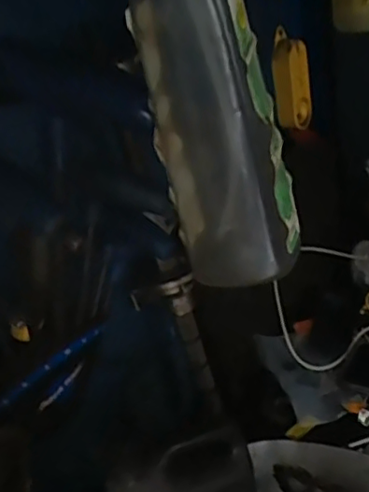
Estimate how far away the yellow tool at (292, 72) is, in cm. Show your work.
Edges: (281, 26), (290, 129)
Real size parallel to the image plane ≈ 13.2 cm
Size in the image = √((290 - 281)² + (129 - 26)²) = 103 px
Focal length ≈ 630 px
Depth = focal length · real size / size in the image = 630 · 13.2 / 103 = 80.7 cm
